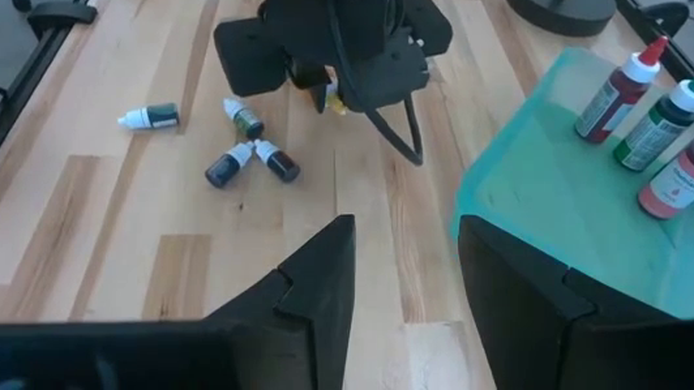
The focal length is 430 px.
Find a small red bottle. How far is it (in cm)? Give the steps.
Location: (625, 85)
Edge pixels: (582, 137), (666, 38)
Span in the image = sqrt((666 - 582)^2 + (137 - 38)^2) = 130 px
Physical span: about 11.8 cm
Distance = focal length * physical span / span in the image = 430 * 11.8 / 130 = 39.0 cm
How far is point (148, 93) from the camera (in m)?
0.404
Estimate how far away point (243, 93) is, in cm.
30.3
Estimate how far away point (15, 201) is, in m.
0.317
